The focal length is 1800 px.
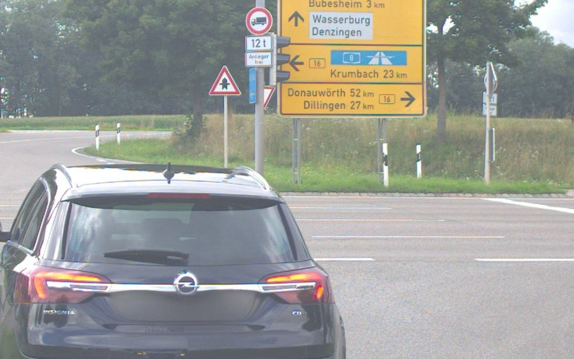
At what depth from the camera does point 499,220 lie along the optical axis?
30979 millimetres

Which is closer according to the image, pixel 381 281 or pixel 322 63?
pixel 381 281

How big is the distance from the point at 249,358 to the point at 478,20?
160 feet

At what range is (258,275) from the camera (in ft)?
27.8

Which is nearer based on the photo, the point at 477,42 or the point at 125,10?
the point at 477,42

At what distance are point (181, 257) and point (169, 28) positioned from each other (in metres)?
59.9

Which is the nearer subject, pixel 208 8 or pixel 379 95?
pixel 379 95

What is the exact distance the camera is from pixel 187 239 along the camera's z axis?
28.0 ft

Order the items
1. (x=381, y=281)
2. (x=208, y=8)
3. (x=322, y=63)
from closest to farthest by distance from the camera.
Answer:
(x=381, y=281)
(x=322, y=63)
(x=208, y=8)

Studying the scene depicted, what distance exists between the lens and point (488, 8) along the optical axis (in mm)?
56366

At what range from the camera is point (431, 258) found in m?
23.4

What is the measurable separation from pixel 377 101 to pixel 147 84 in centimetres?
3109

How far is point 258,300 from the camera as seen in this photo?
27.7ft

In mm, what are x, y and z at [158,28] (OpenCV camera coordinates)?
(-4872, -5688, 68314)

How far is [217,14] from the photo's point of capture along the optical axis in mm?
68723

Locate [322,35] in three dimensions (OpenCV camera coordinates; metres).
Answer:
(0.78, -3.19, 40.22)

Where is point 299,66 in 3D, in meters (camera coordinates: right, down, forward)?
(0.28, -2.50, 40.27)

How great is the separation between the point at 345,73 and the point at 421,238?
13977mm

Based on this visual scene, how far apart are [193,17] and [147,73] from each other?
294 cm

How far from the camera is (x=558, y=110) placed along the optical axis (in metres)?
58.1

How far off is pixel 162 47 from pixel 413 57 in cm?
2910

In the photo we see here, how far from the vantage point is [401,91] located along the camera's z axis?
40.7 m

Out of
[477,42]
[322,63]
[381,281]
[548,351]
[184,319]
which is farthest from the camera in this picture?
[477,42]
